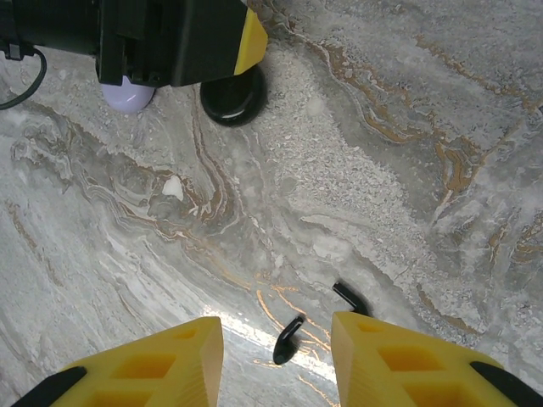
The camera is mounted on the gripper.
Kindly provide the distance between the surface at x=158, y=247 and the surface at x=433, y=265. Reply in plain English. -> 7.9 inches or so.
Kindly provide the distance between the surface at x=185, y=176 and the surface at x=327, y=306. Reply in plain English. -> 5.6 inches or so.
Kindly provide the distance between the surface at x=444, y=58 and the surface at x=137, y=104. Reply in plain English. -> 8.7 inches or so.
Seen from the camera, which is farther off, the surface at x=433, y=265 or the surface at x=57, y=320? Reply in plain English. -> The farther one is the surface at x=57, y=320.
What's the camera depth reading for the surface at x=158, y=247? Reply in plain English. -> About 10.6 inches.
